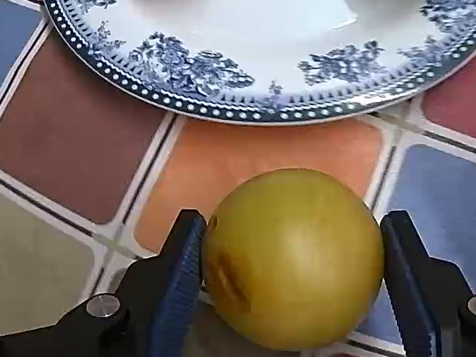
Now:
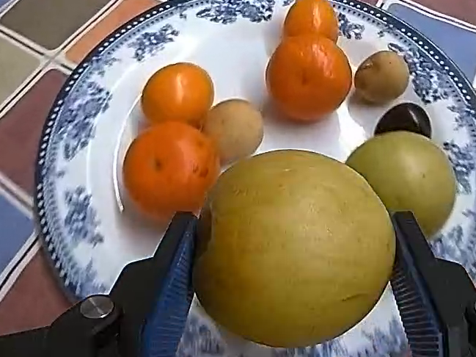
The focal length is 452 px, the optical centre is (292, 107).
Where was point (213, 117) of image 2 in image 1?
out of view
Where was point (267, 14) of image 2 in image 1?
out of view
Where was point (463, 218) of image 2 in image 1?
out of view
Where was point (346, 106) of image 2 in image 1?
out of view
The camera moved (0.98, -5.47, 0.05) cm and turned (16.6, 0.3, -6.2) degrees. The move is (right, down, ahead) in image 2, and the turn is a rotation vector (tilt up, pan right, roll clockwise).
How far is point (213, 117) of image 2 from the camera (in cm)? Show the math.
In image 1: out of view, so can't triangulate
Depth by eye ≈ 19.1 cm
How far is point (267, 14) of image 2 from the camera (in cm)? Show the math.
In image 1: out of view, so can't triangulate
Depth by eye ≈ 25.7 cm
